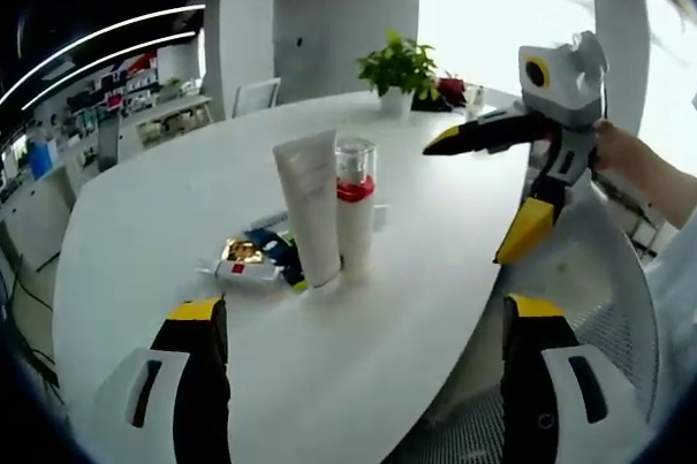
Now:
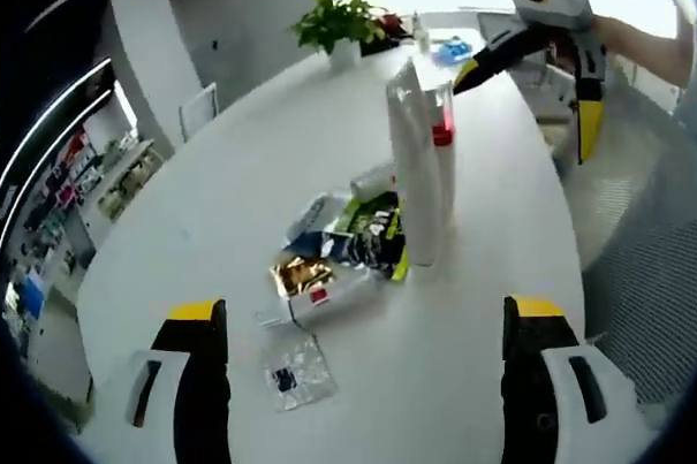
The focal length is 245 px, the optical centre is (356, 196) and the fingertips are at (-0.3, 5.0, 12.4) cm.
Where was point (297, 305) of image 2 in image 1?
[223, 267]
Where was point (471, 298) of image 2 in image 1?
[340, 331]
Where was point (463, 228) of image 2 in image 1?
[374, 279]
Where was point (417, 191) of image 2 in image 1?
[303, 229]
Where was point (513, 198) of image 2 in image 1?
[439, 274]
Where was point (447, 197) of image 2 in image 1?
[349, 246]
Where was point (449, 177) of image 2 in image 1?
[355, 230]
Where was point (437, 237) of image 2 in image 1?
[325, 271]
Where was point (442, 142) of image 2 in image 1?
[352, 198]
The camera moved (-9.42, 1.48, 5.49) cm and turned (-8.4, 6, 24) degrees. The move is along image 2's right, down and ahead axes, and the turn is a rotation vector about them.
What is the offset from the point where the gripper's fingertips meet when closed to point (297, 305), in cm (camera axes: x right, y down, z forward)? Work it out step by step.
Match in image 1: (223, 267)
Lens distortion: too large to triangulate
Depth ≈ 20.2 cm
Right of the camera ≈ -5.3 cm
Down from the camera ≈ 9.9 cm
From the fingertips = (right, down, depth) − fingertips = (-5.3, 9.9, 20.2) − (-0.3, 5.0, 12.4) = (-5.0, 4.9, 7.8) cm
Would the fingertips close on that exact spot? no
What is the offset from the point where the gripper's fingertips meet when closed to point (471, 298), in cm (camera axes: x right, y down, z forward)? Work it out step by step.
Match in image 1: (340, 331)
Lens distortion: too large to triangulate
Depth ≈ 19.0 cm
Right of the camera ≈ 10.5 cm
Down from the camera ≈ 9.3 cm
From the fingertips = (right, down, depth) − fingertips = (10.5, 9.3, 19.0) − (-0.3, 5.0, 12.4) = (10.8, 4.3, 6.6) cm
Would the fingertips close on that exact spot? no
